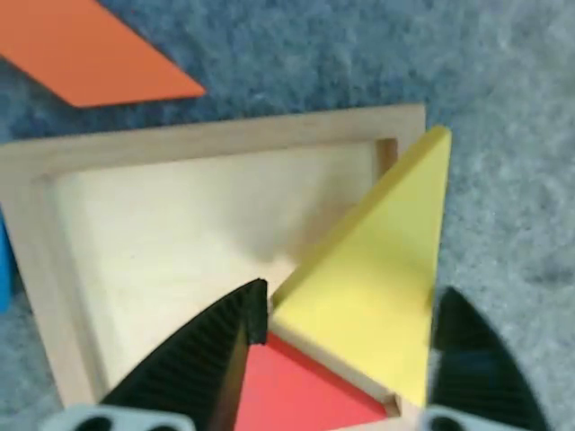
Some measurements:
- Going by depth from the camera, is the point at (323, 117) the nearer one relative to the red triangle @ (296, 391)? Return a boolean.
= true
- Checking: how far is the yellow triangle @ (377, 261) from the point at (323, 117), in cm? Leave out the unit.
= 4
- Where along the depth axis is the square wooden tray @ (207, 136), counting from the camera, in cm? Leave out the unit.
= 11
